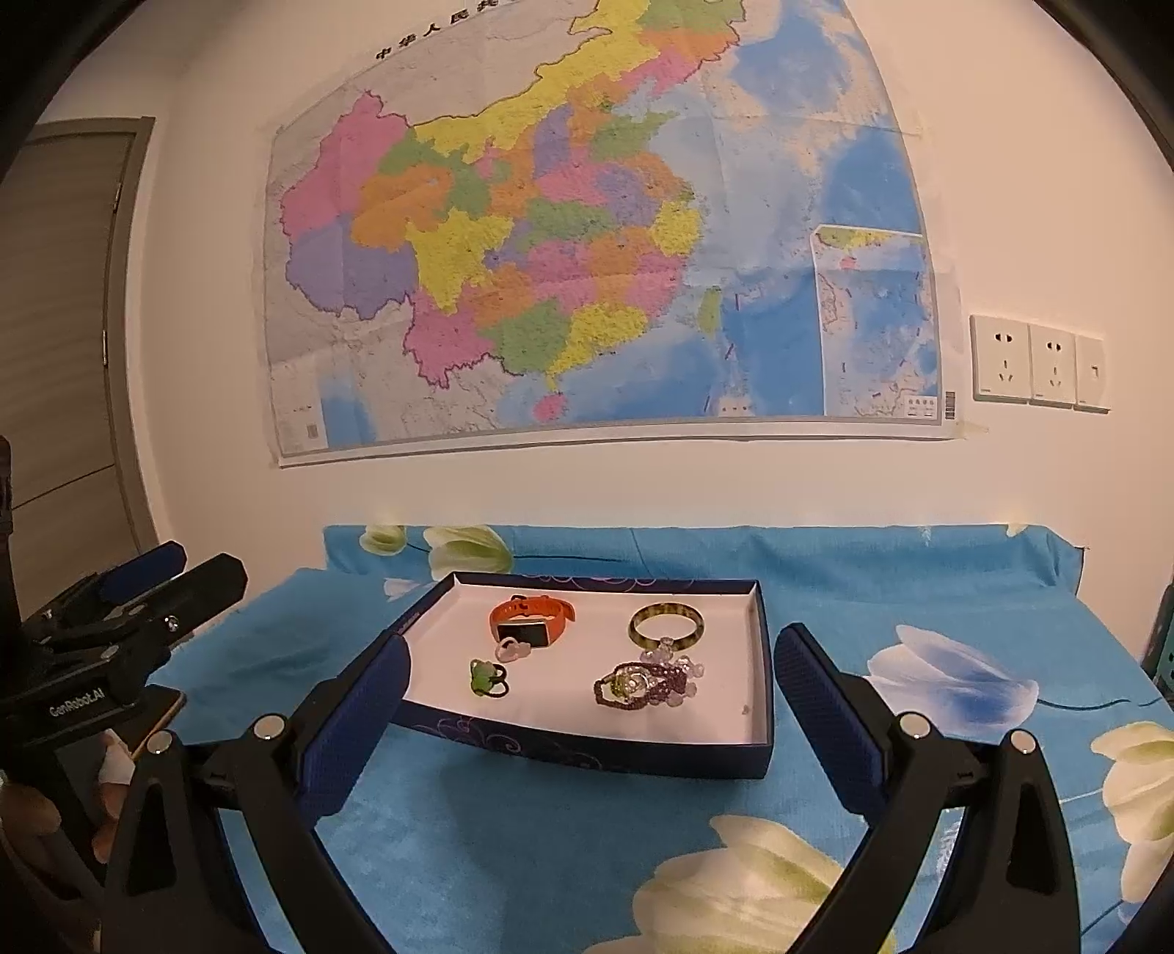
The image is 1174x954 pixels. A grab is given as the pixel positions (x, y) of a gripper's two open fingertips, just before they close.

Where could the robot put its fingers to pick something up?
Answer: [[481, 644], [579, 624]]

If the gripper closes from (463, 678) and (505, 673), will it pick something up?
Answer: Yes

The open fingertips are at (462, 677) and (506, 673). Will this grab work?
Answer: Yes

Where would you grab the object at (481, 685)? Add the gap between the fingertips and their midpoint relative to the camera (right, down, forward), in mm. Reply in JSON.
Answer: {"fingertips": [[458, 682], [510, 674]], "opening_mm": 41, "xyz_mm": [-79, 128, 316]}

